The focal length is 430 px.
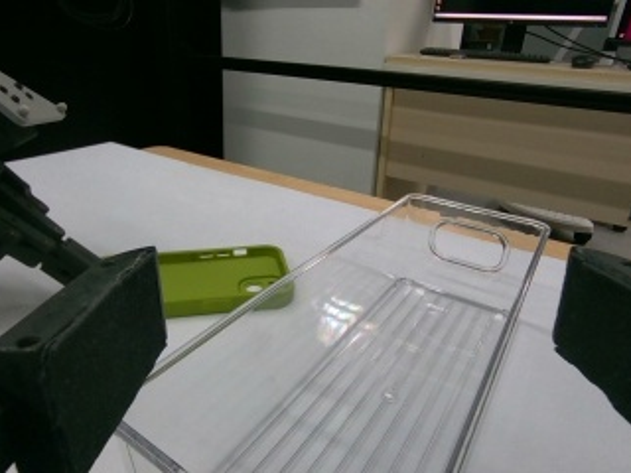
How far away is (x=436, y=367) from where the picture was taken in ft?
0.83

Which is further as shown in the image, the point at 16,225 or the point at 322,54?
the point at 322,54

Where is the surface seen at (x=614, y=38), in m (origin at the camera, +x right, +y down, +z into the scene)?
(0.994, -0.660, 1.398)

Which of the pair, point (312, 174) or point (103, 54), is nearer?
point (103, 54)

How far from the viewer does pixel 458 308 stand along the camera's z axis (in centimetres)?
30.9

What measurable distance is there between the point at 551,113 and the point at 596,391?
48.09 inches

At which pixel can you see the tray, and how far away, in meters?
(417, 326), 0.288 meters

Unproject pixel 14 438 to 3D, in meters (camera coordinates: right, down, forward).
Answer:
(-0.042, 0.028, 0.060)

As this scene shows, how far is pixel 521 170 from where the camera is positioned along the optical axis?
1.35 meters

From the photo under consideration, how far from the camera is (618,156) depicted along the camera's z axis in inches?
46.77

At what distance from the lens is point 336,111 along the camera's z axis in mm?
1598

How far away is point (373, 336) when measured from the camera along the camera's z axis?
0.28 m

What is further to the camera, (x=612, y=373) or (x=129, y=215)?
(x=129, y=215)

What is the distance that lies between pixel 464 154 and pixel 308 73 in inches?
22.91

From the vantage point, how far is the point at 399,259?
1.104ft

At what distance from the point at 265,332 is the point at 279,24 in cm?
157.6

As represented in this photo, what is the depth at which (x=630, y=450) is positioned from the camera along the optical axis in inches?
8.02

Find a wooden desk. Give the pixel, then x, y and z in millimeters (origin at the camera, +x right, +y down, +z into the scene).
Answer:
[543, 127], at (682, -328, 1267)

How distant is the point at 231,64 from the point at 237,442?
140.6 cm
